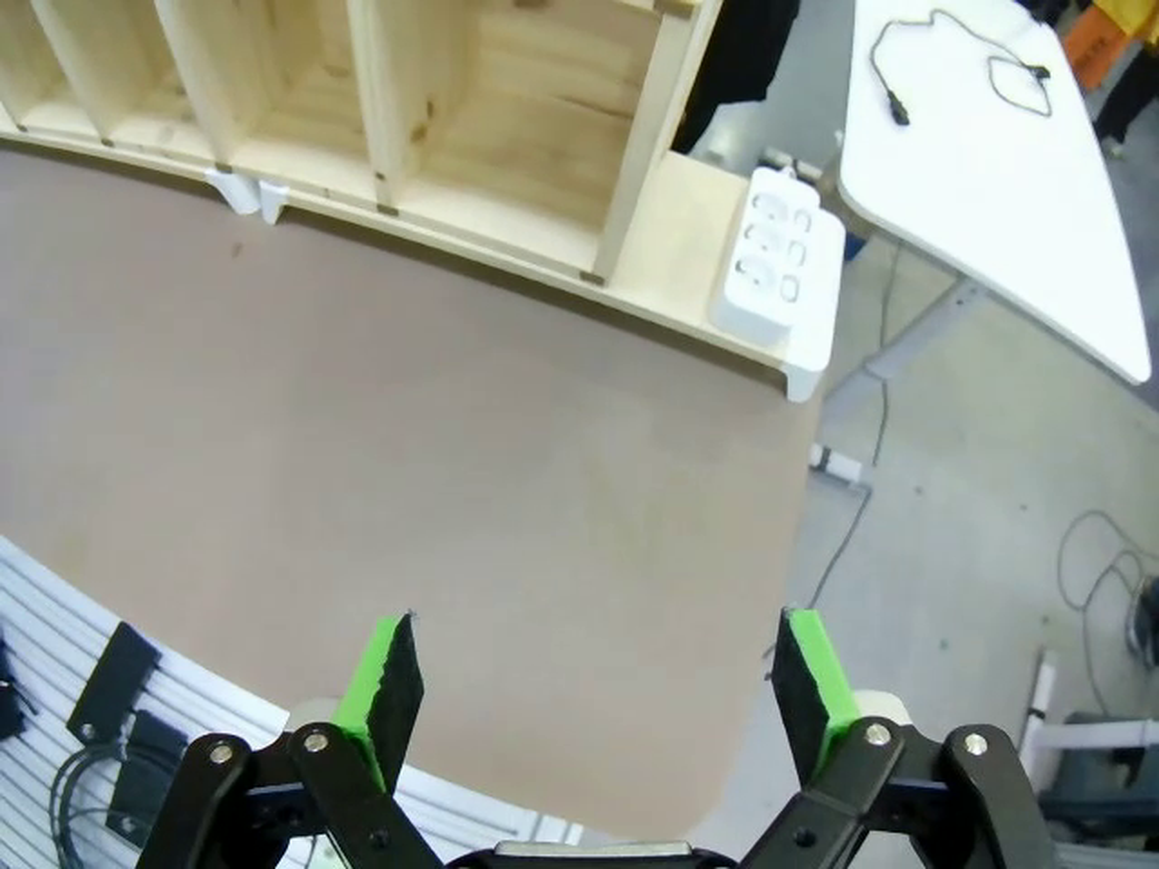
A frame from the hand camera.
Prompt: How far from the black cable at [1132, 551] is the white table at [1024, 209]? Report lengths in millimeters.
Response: Approximately 1714 mm.

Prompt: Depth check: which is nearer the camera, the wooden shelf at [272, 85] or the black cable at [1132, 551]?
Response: The wooden shelf.

